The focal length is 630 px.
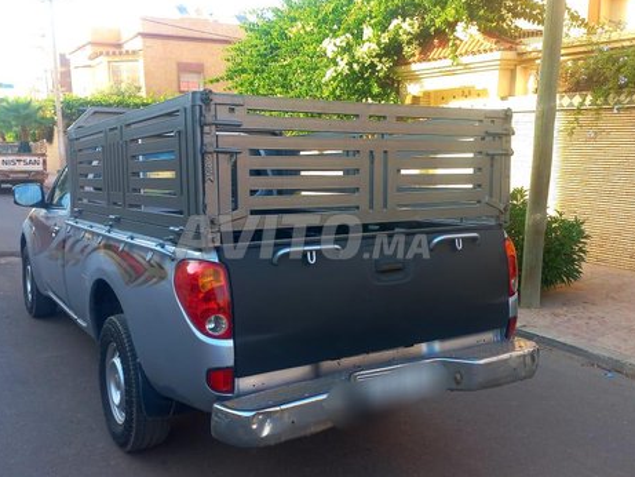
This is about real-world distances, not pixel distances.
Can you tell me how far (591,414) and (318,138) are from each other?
2.74 metres

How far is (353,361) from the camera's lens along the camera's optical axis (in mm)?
3269

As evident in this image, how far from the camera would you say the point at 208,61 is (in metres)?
39.0

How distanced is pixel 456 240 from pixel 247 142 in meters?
1.31

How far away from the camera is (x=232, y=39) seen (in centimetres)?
3928

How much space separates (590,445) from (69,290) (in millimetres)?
3765

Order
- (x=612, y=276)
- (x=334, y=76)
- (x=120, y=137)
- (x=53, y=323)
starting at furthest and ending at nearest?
(x=334, y=76) → (x=612, y=276) → (x=53, y=323) → (x=120, y=137)

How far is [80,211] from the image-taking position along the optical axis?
15.5 ft

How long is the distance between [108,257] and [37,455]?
120cm

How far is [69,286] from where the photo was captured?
4780 mm

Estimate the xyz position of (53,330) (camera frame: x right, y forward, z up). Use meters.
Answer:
(-2.57, 6.09, -0.89)

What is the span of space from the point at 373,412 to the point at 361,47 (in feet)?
33.5

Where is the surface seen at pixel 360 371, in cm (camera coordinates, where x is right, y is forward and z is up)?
(21, 312, -65)

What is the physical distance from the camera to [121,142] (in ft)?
12.3

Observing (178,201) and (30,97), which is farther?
(30,97)

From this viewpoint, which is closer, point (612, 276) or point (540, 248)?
point (540, 248)

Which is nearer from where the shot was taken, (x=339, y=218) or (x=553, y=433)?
(x=339, y=218)

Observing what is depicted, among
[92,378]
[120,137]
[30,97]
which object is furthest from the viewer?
[30,97]

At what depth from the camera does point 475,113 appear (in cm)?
382

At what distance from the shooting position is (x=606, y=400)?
4607 mm

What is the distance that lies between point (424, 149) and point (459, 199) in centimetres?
38

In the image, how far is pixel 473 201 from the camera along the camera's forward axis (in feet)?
12.6

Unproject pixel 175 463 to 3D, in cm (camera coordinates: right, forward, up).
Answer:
(-81, 358, -128)
